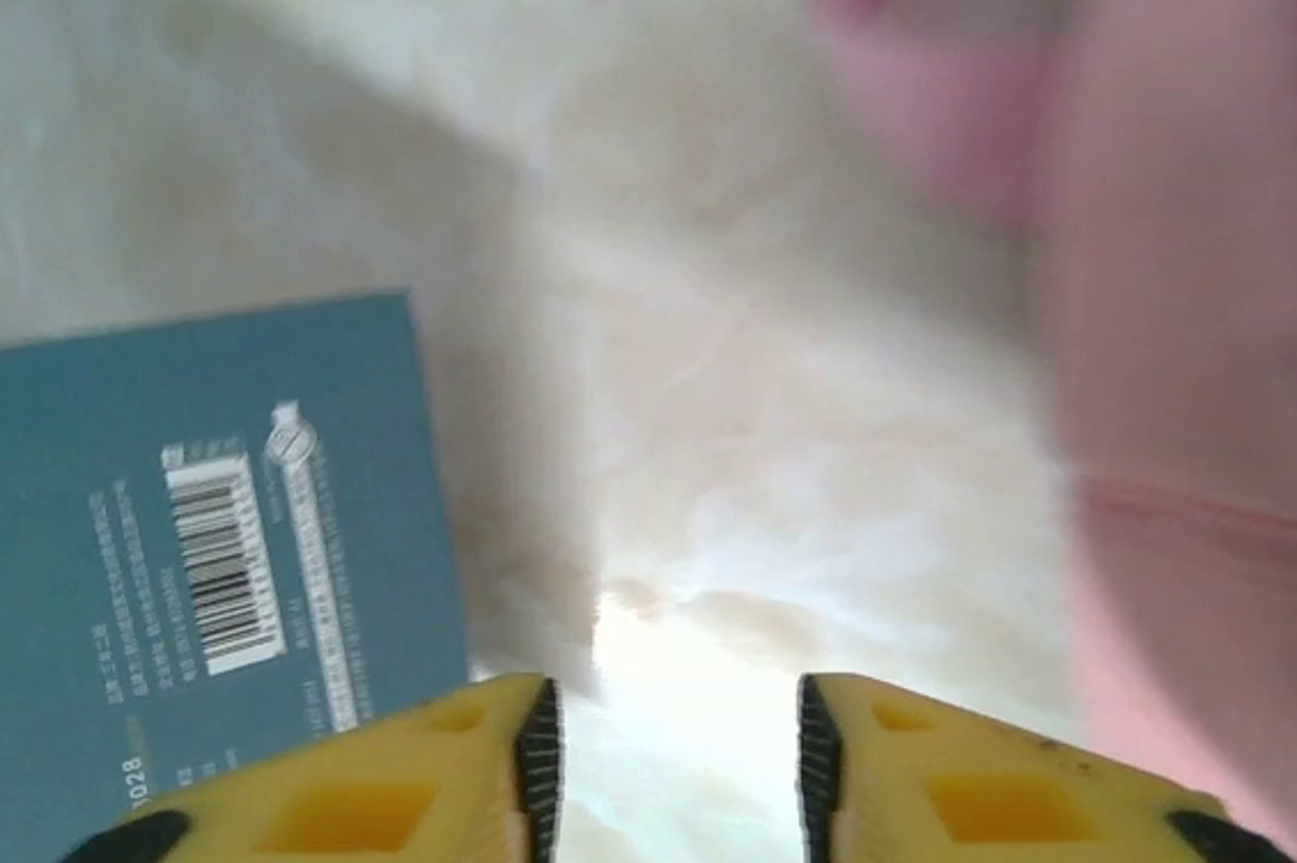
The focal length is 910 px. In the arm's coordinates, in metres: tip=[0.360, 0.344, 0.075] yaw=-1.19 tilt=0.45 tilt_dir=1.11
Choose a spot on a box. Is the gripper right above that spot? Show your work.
Box: pixel (198, 561)
Where the gripper would land: (791, 541)
Error right in the image ≈ -0.075 m
Error up in the image ≈ 0.005 m (measured in the arm's xy plane; from this camera angle, the point appears below the landing spot)
Image right, in the arm's axes = (cos(yaw), sin(yaw)) = (cos(-1.19), sin(-1.19)) = (0.372, -0.928)
Image up, in the arm's axes = (-sin(yaw), cos(yaw)) = (0.928, 0.372)
Move = error right × image right + error up × image up = -0.075 × (0.372, -0.928) + 0.005 × (0.928, 0.372) = (-0.023, 0.071) m
New position = tip + move = (0.360, 0.344) + (-0.023, 0.071) = (0.337, 0.415) m
Distance to move = √((-0.023)² + 0.071²) = 0.075 m
Lined up (within 0.02 m)? 0.075 ≥ 0.02, so no
